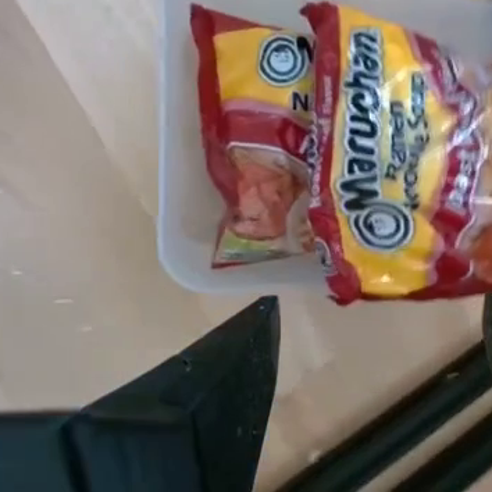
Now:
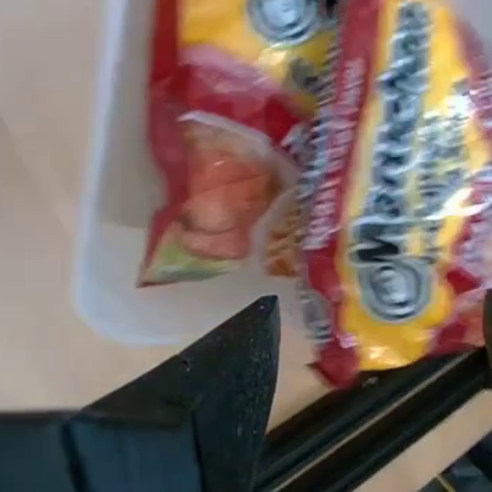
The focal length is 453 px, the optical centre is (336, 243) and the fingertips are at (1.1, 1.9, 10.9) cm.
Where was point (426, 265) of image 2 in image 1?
[410, 209]
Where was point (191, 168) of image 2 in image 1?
[237, 181]
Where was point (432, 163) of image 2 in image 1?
[401, 133]
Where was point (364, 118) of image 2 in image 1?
[336, 112]
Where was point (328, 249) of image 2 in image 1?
[323, 206]
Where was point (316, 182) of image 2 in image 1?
[313, 166]
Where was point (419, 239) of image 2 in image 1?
[398, 190]
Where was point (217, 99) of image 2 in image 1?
[247, 131]
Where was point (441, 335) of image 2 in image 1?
[437, 265]
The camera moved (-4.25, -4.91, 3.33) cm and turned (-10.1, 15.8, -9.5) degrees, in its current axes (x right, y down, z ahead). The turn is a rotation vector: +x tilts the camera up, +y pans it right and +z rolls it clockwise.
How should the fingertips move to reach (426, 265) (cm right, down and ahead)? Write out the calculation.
In image 1: (410, 209)
Lens distortion: small
Corrected for the turn = (410, 209) rotated by (10.1, -15.8, 9.5) degrees = (296, 130)
Shift in y = 130 - 265 = -135 px
Pixels from centre = 130 - 243 = -113 px
Depth = (focal length · move down - pixels from centre · move ahead) / shift = (453 · (-4.91) - (-113) · 3.33) / (-135) = (-2224.23 - (-376.29)) / (-135) = -1847.94 / (-135) = 13.7 cm
Right of the camera = (x - centre x) · depth / focal length = (426 - 336) · 13.7 / 453 = 2.7 cm
Down from the camera = (y - centre y) · depth / focal length = (265 - 243) · 13.7 / 453 = 0.7 cm
Offset = (right, down, depth) - fingertips = (2.7, 0.7, 13.7) - (1.1, 1.9, 10.9) = (1.6, -1.2, 2.8) cm
Would the fingertips close on that exact spot? no
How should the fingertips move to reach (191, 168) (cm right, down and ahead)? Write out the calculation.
In image 1: (237, 181)
Lens distortion: small
Corrected for the turn = (237, 181) rotated by (10.1, -15.8, 9.5) degrees = (107, 55)
Shift in y = 55 - 168 = -113 px
Pixels from centre = 55 - 243 = -188 px
Depth = (focal length · move down - pixels from centre · move ahead) / shift = (453 · (-4.91) - (-188) · 3.33) / (-113) = (-2224.23 - (-626.04)) / (-113) = -1598.19 / (-113) = 14.1 cm
Right of the camera = (x - centre x) · depth / focal length = (191 - 336) · 14.1 / 453 = -4.5 cm
Down from the camera = (y - centre y) · depth / focal length = (168 - 243) · 14.1 / 453 = -2.3 cm
Offset = (right, down, depth) - fingertips = (-4.5, -2.3, 14.1) - (1.1, 1.9, 10.9) = (-5.6, -4.2, 3.2) cm
Would the fingertips close on that exact spot? no
